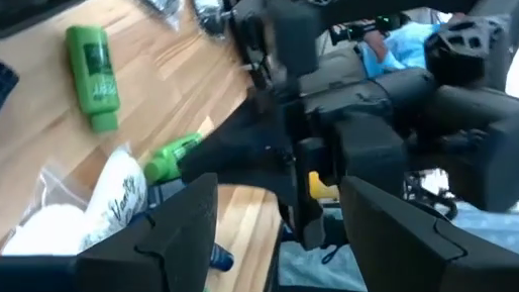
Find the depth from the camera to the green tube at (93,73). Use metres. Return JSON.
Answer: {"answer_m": 0.305}
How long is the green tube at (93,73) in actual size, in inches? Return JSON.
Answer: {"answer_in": 3.9}
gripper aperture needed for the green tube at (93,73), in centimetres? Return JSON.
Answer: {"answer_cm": 3.6}
